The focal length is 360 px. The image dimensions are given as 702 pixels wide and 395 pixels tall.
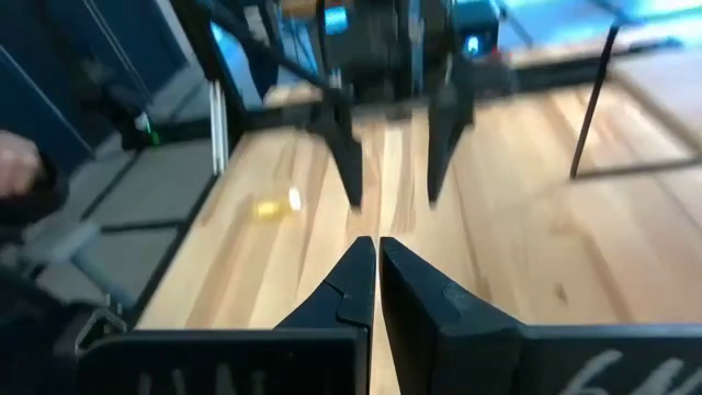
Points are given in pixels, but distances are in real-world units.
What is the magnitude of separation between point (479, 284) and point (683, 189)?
0.25 metres

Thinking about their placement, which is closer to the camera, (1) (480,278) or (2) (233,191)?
(1) (480,278)

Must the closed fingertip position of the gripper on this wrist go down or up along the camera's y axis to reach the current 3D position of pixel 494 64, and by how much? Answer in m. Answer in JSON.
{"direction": "up", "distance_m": 0.106}

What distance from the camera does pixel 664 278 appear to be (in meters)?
0.31

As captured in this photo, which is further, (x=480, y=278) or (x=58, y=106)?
(x=58, y=106)

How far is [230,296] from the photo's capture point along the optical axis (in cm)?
40.3

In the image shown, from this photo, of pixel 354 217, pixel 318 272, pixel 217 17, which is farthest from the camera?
pixel 217 17

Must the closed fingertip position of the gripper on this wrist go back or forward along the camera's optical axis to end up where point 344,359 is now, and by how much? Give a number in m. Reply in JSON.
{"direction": "back", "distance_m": 0.075}

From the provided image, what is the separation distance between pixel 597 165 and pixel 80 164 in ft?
10.75

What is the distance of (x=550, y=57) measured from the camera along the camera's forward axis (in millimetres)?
634

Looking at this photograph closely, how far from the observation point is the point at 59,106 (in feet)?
8.35

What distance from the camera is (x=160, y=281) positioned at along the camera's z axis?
0.45 meters

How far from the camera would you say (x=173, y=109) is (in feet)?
10.32

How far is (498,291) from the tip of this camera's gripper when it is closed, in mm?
273

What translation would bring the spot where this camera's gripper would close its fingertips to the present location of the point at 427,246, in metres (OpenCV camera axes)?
(0.076, 0.040, 0.286)

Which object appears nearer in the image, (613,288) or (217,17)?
(613,288)

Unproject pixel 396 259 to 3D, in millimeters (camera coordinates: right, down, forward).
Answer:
(12, 16, 89)

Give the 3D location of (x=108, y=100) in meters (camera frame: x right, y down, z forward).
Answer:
(-0.450, -0.174, 0.653)

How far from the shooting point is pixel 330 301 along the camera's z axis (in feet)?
0.22

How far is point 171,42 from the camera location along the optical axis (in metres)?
3.68

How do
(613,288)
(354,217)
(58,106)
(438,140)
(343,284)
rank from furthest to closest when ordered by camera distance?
(58,106), (354,217), (613,288), (438,140), (343,284)

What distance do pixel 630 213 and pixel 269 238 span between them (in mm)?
411

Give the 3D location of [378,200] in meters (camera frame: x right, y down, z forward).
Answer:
(0.039, 0.008, 0.470)

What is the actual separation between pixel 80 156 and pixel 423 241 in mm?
3152

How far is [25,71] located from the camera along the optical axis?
2350 millimetres

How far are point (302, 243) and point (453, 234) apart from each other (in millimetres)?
182

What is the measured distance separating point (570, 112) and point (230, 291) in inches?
20.88
